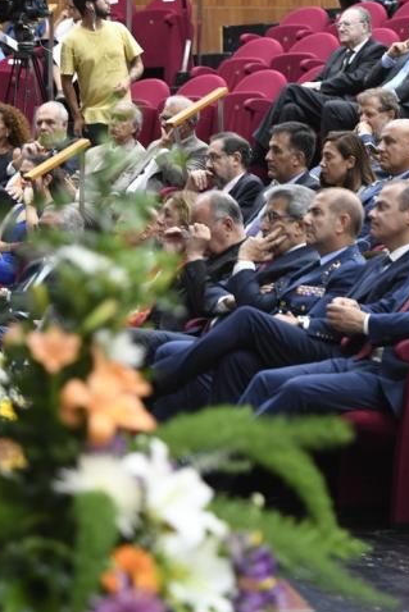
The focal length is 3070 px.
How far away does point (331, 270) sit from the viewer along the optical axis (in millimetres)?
8677

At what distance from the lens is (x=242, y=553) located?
3.30 metres

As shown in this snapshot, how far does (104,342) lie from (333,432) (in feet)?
1.00

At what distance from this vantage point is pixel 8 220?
11.0m

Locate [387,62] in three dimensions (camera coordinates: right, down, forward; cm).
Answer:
(78, -104, 1311)

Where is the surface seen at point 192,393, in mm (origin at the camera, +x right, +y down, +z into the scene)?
(-33, 251, 8781)

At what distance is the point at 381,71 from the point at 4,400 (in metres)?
8.81

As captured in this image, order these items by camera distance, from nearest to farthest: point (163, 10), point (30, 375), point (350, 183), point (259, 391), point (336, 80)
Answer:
1. point (30, 375)
2. point (259, 391)
3. point (350, 183)
4. point (336, 80)
5. point (163, 10)

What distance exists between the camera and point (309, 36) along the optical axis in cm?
1633

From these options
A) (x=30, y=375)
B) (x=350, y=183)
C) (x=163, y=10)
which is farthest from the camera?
(x=163, y=10)

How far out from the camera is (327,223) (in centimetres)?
857

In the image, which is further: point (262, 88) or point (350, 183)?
point (262, 88)

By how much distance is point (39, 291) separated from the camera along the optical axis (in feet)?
10.7

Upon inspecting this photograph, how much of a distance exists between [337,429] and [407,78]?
31.4ft

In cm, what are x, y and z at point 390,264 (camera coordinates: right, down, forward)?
(50, -11, 825)

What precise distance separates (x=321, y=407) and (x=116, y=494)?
4720 millimetres

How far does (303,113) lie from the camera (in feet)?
42.6

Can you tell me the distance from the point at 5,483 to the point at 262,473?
5.18 meters

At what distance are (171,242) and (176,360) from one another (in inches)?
54.7

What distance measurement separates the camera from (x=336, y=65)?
13.9 meters

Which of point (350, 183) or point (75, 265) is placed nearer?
point (75, 265)

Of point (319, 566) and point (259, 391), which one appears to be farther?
point (259, 391)

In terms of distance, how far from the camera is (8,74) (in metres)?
16.6
